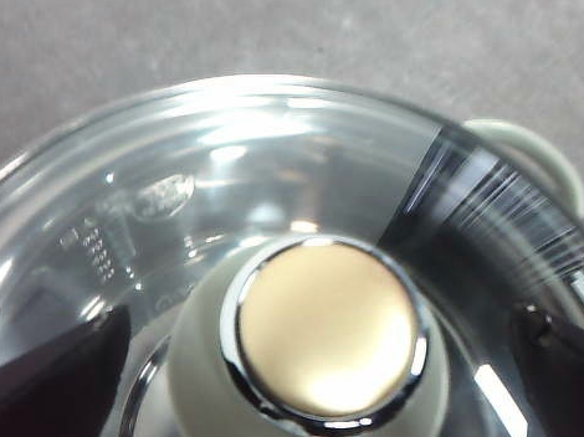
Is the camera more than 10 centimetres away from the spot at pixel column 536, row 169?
Yes.
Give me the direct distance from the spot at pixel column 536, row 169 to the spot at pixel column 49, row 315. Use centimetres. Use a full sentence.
The direct distance between the spot at pixel column 536, row 169 and the spot at pixel column 49, row 315 works out to 20.8 centimetres.
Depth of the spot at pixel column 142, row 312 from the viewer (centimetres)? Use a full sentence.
The distance between the lens and the spot at pixel column 142, row 312 is 23.7 centimetres.
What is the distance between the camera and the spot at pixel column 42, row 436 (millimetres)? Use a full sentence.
Looking through the camera, the spot at pixel column 42, row 436 is about 99 millimetres away.
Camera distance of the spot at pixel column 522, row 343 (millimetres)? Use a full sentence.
The camera sees the spot at pixel column 522, row 343 at a depth of 126 millimetres.
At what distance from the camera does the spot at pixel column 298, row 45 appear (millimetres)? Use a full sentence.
The spot at pixel column 298, row 45 lies at roughly 430 millimetres from the camera.
